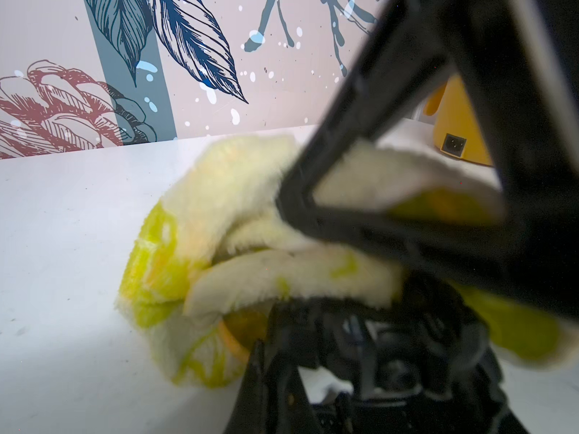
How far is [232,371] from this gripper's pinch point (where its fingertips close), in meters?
0.03

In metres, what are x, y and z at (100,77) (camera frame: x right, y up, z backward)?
(-0.288, 0.199, -0.341)

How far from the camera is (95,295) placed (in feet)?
0.47

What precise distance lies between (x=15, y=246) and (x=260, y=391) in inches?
9.06

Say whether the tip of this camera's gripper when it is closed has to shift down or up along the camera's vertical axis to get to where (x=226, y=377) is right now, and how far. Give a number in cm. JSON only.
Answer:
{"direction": "down", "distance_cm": 2.1}

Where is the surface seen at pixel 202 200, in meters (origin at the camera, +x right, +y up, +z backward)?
(-0.031, 0.006, -0.083)

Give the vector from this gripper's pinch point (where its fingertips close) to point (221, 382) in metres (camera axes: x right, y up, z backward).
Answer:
(-0.024, -0.024, -0.016)

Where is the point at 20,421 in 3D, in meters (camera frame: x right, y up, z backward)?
(-0.113, -0.081, -0.094)

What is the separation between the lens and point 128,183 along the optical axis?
263 millimetres

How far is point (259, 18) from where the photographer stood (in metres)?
0.42

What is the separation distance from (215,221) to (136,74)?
41.4 centimetres

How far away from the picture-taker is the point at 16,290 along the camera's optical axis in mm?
141

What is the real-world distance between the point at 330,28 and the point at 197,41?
0.27 metres

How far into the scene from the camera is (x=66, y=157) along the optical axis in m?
0.32

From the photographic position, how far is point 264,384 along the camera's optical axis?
0.234 feet

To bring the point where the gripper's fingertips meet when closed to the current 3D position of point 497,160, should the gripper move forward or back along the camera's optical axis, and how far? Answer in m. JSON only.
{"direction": "back", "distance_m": 0.050}

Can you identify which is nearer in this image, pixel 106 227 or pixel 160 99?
pixel 106 227

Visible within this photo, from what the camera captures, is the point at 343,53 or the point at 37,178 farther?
the point at 343,53

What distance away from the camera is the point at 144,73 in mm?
367

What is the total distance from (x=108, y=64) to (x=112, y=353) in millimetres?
402

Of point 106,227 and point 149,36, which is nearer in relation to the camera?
point 106,227

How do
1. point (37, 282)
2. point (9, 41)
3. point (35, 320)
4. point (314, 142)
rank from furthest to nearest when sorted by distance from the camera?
1. point (9, 41)
2. point (37, 282)
3. point (35, 320)
4. point (314, 142)

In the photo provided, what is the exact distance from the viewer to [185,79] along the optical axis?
40.0 cm

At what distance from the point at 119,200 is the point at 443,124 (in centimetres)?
44.6

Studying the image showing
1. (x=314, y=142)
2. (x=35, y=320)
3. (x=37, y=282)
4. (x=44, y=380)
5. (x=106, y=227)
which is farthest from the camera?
(x=106, y=227)

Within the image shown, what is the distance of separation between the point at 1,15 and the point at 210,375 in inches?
18.59

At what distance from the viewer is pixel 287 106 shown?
1.693ft
